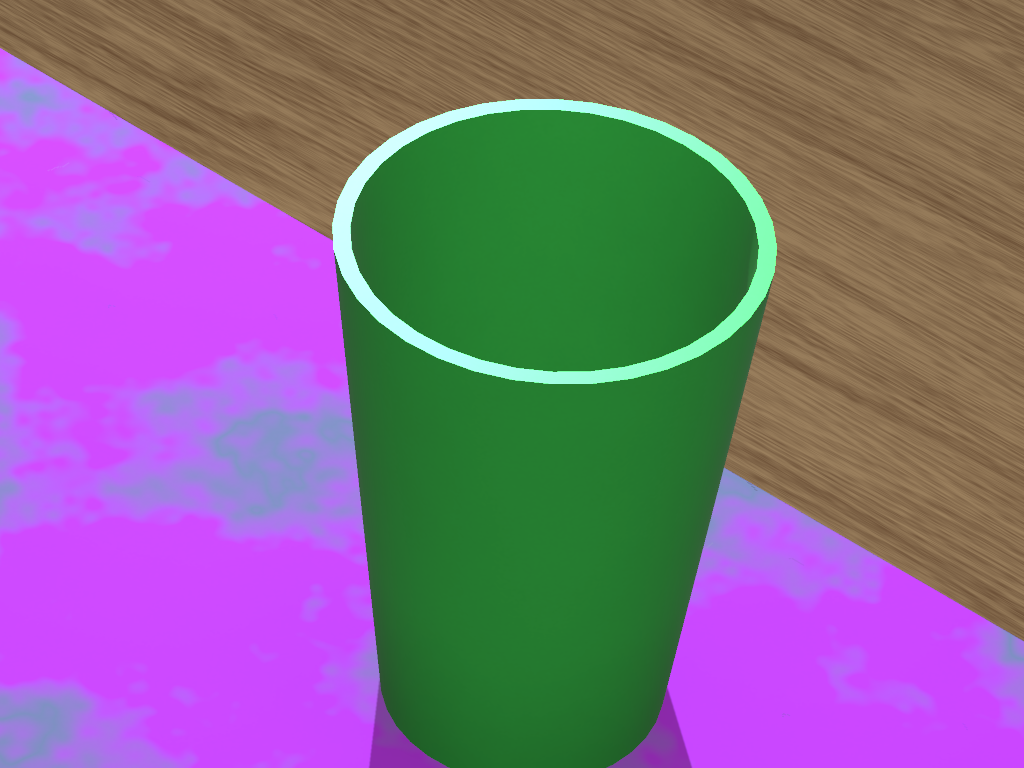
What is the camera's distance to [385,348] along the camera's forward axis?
0.722m

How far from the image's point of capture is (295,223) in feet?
2.959

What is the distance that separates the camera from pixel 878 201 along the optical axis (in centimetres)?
215.5

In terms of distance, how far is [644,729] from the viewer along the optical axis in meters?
0.795

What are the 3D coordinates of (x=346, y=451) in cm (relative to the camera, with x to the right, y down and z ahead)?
(-3.2, 1.3, 85.1)

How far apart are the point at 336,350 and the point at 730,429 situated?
14.4 cm

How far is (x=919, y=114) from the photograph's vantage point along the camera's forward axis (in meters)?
2.208

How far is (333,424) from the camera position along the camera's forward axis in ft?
2.812

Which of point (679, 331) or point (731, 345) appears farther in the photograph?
point (679, 331)

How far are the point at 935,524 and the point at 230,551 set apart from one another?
3.877 feet

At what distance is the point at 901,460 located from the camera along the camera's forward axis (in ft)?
6.615

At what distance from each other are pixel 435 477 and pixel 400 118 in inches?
57.39

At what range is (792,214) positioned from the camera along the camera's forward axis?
7.035 ft

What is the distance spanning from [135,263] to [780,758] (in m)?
0.180

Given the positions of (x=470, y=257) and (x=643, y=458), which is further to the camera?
(x=470, y=257)

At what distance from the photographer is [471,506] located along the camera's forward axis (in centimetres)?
73.6

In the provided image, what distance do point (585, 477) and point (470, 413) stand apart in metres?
0.023

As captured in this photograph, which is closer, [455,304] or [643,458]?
[643,458]

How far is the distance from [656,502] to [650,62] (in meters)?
1.501

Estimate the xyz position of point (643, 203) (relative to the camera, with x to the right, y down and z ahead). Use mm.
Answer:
(23, -31, 769)

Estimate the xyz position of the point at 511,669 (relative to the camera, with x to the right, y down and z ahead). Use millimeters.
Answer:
(0, 49, 765)
